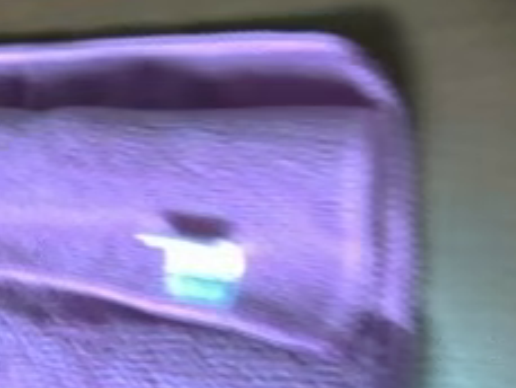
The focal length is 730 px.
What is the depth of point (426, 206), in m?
0.190
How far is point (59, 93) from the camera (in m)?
0.231
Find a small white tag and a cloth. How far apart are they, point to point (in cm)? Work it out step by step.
Small white tag: pixel (203, 262), depth ~ 21.5 cm
Cloth: pixel (104, 247), depth ~ 23.0 cm
Offset across the image ~ 3.1 cm
Depth offset = 23.0 - 21.5 = 1.5 cm
Total distance = sqrt(offset across the image**2 + depth offset**2) = sqrt(3.1**2 + 1.5**2) = 3.4 cm
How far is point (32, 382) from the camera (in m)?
0.252
